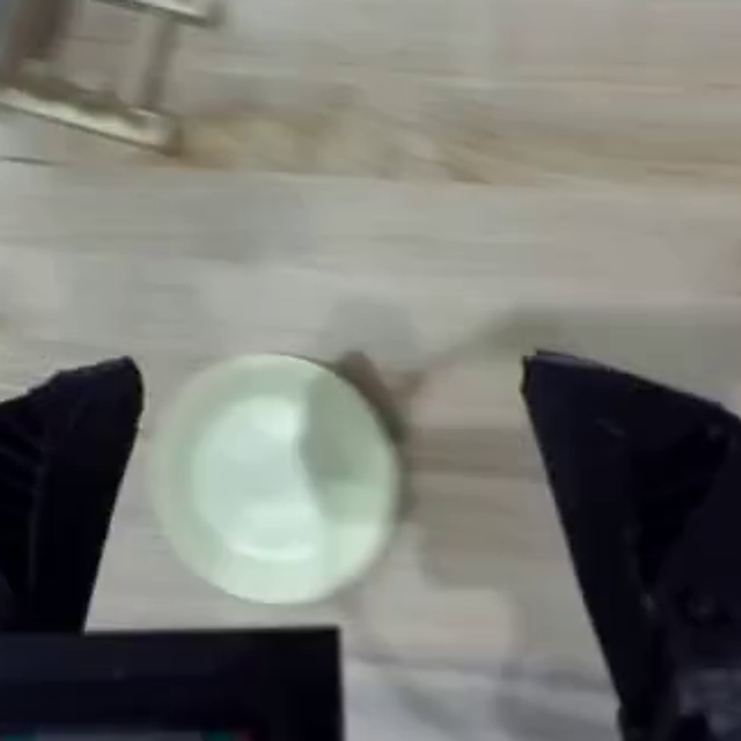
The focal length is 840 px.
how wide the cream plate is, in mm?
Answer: I'd say 123 mm.
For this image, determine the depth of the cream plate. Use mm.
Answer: The cream plate sits about 396 mm away.
